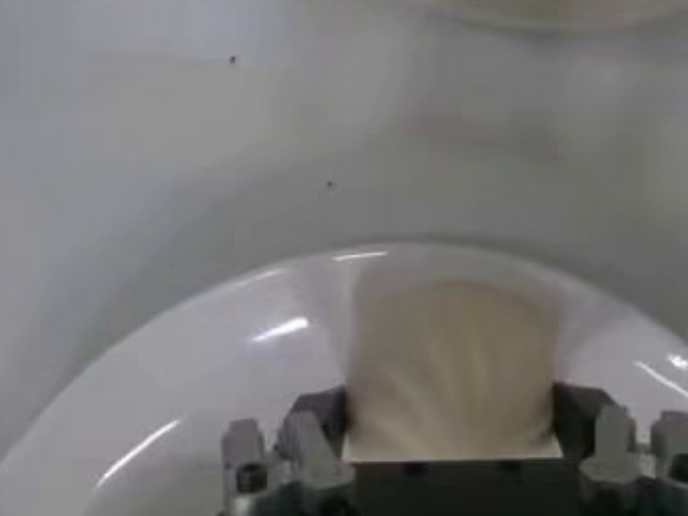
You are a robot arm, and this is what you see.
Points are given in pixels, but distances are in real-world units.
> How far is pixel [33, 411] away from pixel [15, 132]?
10.5 centimeters
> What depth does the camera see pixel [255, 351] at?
24.0 centimeters
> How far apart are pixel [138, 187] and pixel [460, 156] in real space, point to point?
12.3 centimeters
